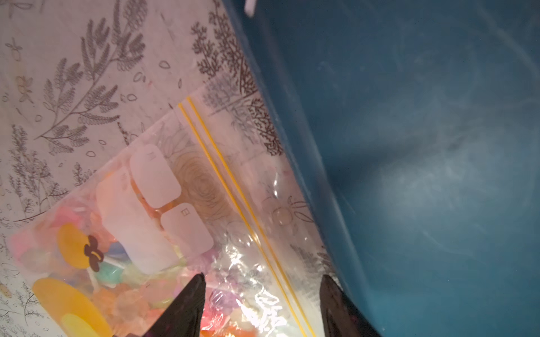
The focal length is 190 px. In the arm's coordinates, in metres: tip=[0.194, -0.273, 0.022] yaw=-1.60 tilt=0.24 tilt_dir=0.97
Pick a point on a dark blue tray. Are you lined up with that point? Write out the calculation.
Dark blue tray: pixel (400, 87)
Going straight down, the gripper lands at: (267, 264)
Offset right in the picture: about 0.047 m
Offset up in the picture: about 0.083 m
Picture right, in the arm's axes = (cos(yaw), sin(yaw)) = (cos(-1.60), sin(-1.60)) = (-0.029, -1.000)
Picture up, in the arm's axes = (-sin(yaw), cos(yaw)) = (1.000, -0.029)
Move = offset right * picture right + offset up * picture up = 0.047 * (-0.029, -1.000) + 0.083 * (1.000, -0.029) = (0.082, -0.049) m
New position = tip + move = (0.194, -0.273) + (0.082, -0.049) = (0.276, -0.322) m
Distance to move = sqrt(0.082^2 + (-0.049)^2) = 0.096 m
Lined up (within 0.02 m)? 0.096 >= 0.02, so no
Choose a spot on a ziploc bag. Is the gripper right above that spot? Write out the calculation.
Ziploc bag: pixel (149, 226)
Going straight down, the gripper lands at: (267, 264)
Offset right in the picture: about -0.072 m
Offset up in the picture: about 0.014 m
Picture right, in the arm's axes = (cos(yaw), sin(yaw)) = (cos(-1.60), sin(-1.60)) = (-0.029, -1.000)
Picture up, in the arm's axes = (-sin(yaw), cos(yaw)) = (1.000, -0.029)
Move = offset right * picture right + offset up * picture up = -0.072 * (-0.029, -1.000) + 0.014 * (1.000, -0.029) = (0.016, 0.072) m
New position = tip + move = (0.194, -0.273) + (0.016, 0.072) = (0.210, -0.201) m
Distance to move = sqrt(0.016^2 + 0.072^2) = 0.074 m
Lined up (within 0.02 m)? 0.074 >= 0.02, so no
